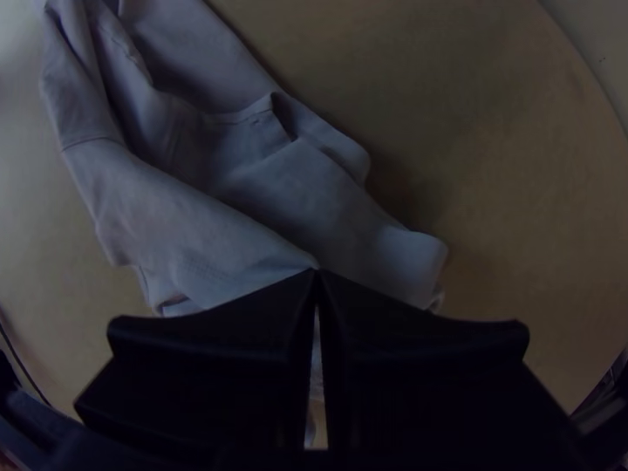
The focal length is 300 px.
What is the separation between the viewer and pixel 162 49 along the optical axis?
17.3cm

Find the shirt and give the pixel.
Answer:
(188, 219)

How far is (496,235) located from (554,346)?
5.53 inches

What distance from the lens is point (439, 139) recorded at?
7.10 inches

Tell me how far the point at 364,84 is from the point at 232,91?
0.088m

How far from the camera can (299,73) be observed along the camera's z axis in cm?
17.8

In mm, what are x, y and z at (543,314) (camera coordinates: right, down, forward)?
(193, 74, 194)

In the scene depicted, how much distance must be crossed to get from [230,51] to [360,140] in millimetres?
111

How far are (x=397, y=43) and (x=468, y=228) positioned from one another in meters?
0.140

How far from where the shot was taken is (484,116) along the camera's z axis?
0.176m

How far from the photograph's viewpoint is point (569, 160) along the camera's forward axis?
176 millimetres

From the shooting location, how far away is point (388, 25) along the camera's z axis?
0.170 meters

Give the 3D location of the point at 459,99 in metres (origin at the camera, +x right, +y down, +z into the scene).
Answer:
(0.102, -0.092, 0.176)

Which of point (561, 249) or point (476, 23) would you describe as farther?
point (561, 249)

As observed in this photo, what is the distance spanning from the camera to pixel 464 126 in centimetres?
17.8

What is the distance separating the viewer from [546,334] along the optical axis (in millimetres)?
196
